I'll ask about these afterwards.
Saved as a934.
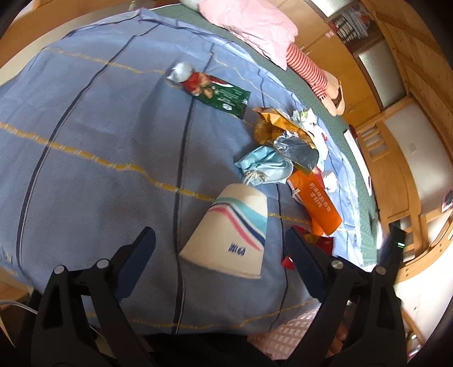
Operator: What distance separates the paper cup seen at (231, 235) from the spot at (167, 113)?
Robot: 167 mm
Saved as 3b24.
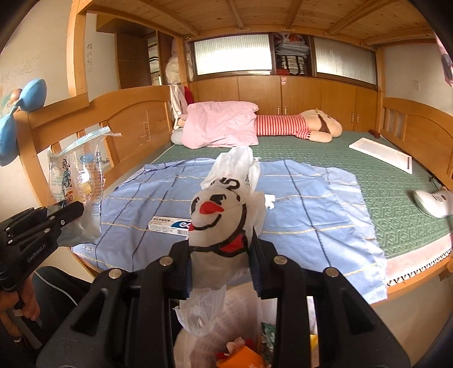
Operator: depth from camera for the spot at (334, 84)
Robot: 1176 mm
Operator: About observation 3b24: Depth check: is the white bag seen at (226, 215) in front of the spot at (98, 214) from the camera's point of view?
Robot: yes
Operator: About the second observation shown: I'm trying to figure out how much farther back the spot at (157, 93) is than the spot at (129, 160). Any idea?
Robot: 170 mm
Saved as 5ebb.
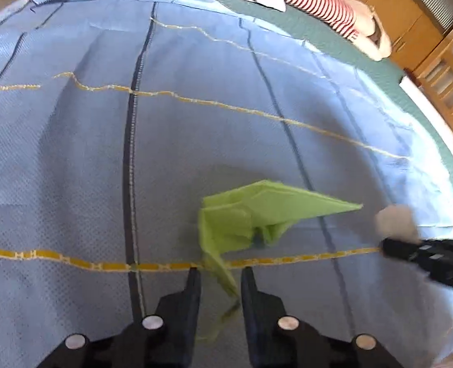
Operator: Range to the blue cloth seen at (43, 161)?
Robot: 147 mm
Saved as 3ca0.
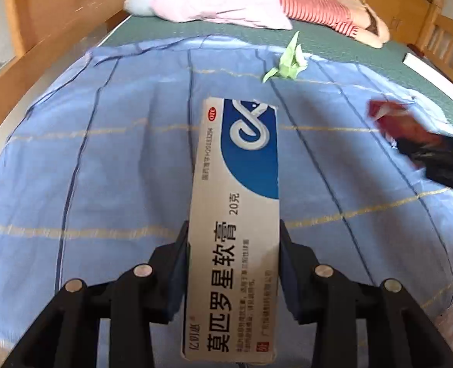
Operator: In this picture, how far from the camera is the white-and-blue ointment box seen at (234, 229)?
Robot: 104 mm
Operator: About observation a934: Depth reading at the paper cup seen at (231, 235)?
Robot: 148 mm
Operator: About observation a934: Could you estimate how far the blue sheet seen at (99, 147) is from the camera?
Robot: 143 mm
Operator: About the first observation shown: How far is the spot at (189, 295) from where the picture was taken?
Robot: 142 mm
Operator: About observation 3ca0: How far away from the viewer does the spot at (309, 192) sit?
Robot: 278 mm
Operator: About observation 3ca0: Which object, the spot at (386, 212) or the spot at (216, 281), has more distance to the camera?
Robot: the spot at (386, 212)
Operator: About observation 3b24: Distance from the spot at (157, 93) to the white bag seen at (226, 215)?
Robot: 1208 mm
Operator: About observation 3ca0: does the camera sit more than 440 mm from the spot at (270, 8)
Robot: yes
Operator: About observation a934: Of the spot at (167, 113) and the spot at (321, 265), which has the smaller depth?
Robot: the spot at (321, 265)
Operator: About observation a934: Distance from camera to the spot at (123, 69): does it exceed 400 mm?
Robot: no
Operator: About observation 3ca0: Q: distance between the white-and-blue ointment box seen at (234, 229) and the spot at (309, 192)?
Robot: 200 mm
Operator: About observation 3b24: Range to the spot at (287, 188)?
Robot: 613 mm
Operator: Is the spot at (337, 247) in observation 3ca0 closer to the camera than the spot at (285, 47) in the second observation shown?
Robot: yes
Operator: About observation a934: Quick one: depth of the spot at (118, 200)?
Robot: 140 mm
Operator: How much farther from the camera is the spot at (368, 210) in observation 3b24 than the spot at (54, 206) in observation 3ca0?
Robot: 223 mm
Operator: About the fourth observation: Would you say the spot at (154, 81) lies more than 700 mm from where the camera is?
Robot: no
